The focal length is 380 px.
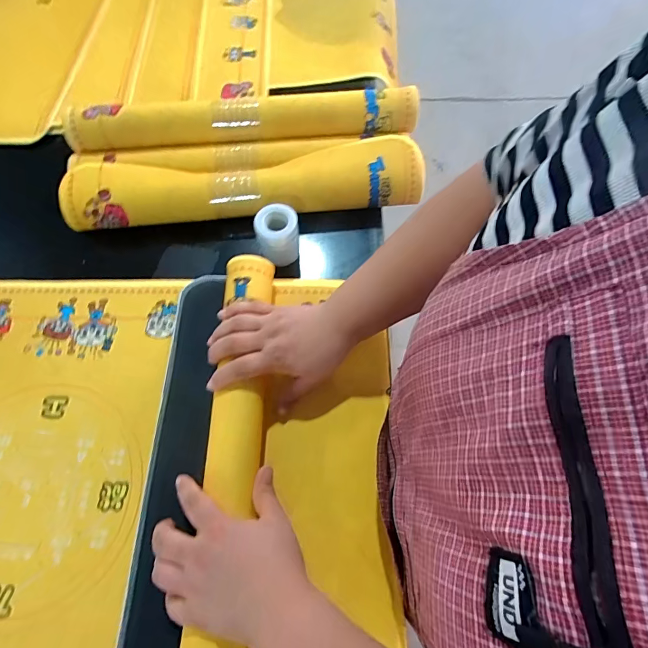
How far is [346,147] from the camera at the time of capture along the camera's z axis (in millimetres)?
550

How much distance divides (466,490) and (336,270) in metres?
0.397

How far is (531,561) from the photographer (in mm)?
163

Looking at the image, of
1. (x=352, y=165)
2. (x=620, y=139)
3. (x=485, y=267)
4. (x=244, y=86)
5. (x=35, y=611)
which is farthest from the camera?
(x=244, y=86)

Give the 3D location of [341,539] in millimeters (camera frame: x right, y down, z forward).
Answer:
(18, 230, 398)

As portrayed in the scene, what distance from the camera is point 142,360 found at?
46.7cm

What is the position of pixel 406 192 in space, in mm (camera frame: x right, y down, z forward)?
(118, -188, 552)

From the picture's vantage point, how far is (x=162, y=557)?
1.049ft

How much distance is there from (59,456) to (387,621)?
0.391m

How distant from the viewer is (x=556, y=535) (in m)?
0.160

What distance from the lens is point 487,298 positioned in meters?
0.225

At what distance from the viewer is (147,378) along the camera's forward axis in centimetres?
45.7

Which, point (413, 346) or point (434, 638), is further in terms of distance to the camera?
point (413, 346)

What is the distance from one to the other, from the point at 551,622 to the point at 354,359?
1.056ft

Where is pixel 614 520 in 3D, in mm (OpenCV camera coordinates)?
(112, 76, 147)

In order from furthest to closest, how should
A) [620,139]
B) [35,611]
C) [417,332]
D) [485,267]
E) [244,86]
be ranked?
[244,86] > [35,611] > [417,332] > [485,267] > [620,139]

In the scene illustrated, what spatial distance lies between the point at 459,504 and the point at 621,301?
5.07 inches

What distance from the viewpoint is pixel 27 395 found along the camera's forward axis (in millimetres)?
447

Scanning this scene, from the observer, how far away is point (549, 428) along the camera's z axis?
0.174m

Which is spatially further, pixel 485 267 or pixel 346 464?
pixel 346 464

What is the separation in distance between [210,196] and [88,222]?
17.9 cm

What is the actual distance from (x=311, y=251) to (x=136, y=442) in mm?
342
